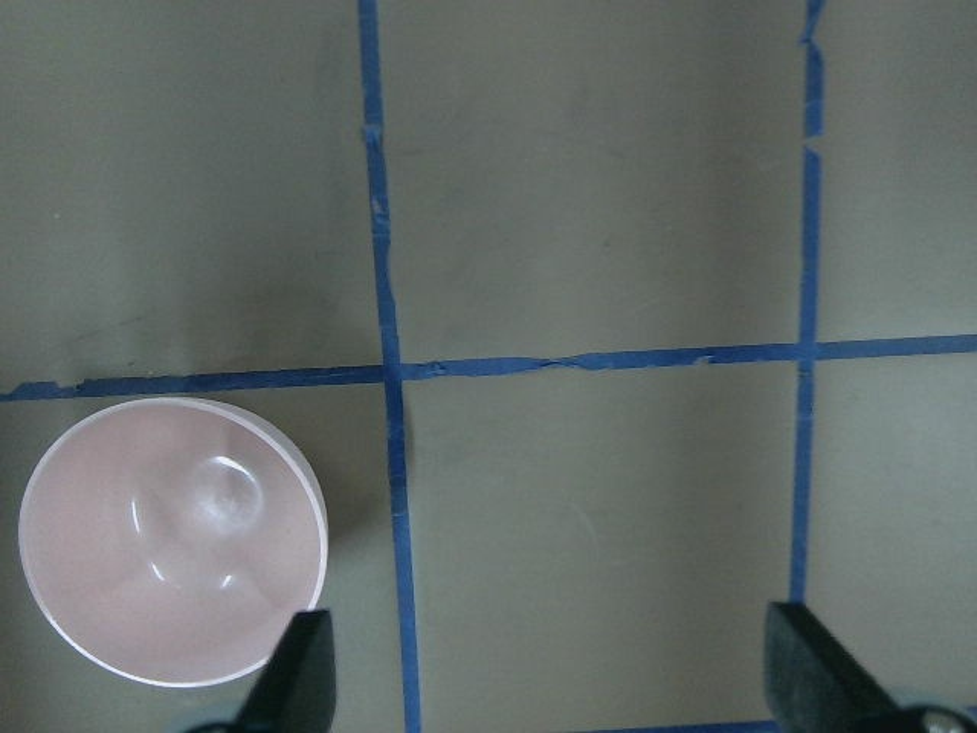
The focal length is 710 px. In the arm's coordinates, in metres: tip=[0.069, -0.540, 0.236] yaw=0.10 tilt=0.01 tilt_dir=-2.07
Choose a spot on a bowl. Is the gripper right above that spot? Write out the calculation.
Bowl: at (174, 550)
Going straight down, the gripper lands at: (517, 424)
Gap right in the picture ≈ -0.201 m
Gap up in the picture ≈ -0.072 m
Picture right, in the arm's axes = (cos(yaw), sin(yaw)) = (cos(0.10), sin(0.10)) = (0.995, 0.100)
Picture up, in the arm's axes = (-sin(yaw), cos(yaw)) = (-0.100, 0.995)
Move = gap right · picture right + gap up · picture up = -0.201 · (0.995, 0.100) + (-0.072) · (-0.100, 0.995) = (-0.193, -0.092) m
Goal = tip + move = (0.069, -0.540) + (-0.193, -0.092) = (-0.124, -0.632) m
Length of the move = √((-0.193)² + (-0.092)²) = 0.214 m
Lined up (within 0.02 m)? 0.214 ≥ 0.02, so no
